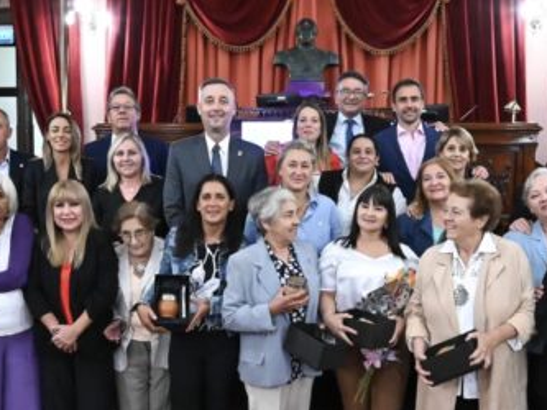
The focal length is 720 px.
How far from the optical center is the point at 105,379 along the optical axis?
10.4 feet

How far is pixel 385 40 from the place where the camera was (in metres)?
7.35

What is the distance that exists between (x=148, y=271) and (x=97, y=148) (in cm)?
117

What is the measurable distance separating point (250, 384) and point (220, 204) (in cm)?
75

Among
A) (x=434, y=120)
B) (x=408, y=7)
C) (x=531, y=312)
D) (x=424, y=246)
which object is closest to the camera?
(x=531, y=312)

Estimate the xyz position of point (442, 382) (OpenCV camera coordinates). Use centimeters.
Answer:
(63, 66, 265)

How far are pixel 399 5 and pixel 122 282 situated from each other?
5.17 metres

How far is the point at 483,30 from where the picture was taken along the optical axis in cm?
731

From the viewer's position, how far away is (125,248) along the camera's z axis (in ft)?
10.4

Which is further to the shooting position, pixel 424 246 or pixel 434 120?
pixel 434 120

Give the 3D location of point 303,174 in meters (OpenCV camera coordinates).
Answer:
(0.13, -0.13, 3.17)

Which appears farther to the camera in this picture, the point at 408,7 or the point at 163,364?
the point at 408,7

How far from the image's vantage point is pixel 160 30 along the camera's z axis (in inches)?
297

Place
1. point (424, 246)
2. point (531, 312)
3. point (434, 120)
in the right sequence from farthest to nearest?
1. point (434, 120)
2. point (424, 246)
3. point (531, 312)

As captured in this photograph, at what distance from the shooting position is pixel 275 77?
24.9ft

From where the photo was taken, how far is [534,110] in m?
7.58

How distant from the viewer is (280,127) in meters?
4.77

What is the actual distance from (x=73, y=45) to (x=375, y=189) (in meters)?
5.72

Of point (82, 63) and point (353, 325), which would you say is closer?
point (353, 325)

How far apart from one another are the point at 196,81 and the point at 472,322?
547 cm

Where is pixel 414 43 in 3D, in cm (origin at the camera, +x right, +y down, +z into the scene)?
(147, -168, 744)

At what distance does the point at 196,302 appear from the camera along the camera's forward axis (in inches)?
116

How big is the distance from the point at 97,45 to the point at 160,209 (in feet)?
15.6
